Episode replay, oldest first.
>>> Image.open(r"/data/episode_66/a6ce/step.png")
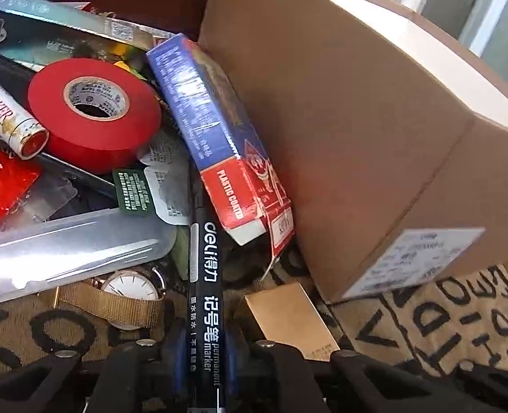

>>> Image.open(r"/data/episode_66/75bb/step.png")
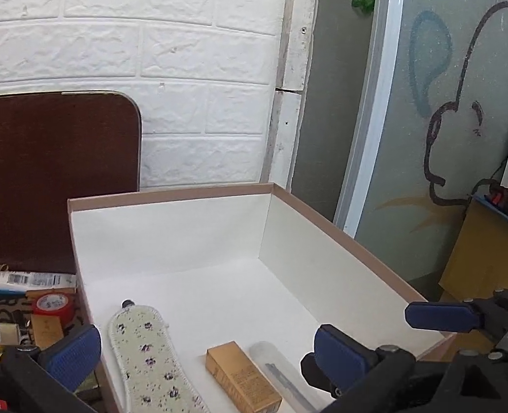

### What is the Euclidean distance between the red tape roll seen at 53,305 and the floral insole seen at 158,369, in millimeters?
138 mm

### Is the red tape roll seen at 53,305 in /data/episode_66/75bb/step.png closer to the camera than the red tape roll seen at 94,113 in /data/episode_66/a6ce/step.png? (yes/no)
no

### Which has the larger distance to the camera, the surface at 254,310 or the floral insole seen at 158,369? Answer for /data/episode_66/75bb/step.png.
the surface at 254,310

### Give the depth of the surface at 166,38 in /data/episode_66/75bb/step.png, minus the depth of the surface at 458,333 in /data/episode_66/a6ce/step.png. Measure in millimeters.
217 mm

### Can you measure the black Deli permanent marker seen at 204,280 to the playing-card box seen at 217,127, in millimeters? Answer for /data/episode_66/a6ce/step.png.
60 mm

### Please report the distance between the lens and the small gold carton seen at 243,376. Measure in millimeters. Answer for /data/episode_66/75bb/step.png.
304 mm

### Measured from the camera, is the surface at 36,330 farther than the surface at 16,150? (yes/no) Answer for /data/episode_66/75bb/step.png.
no

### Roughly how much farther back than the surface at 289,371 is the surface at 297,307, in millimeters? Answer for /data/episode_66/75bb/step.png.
98 mm

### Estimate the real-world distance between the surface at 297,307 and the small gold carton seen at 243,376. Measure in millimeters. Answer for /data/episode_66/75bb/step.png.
157 mm

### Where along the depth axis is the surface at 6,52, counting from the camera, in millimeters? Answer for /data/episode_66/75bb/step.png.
327 mm

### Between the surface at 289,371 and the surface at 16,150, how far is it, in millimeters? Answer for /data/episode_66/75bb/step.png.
378 mm

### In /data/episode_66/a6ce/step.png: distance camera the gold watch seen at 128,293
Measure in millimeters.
147 mm

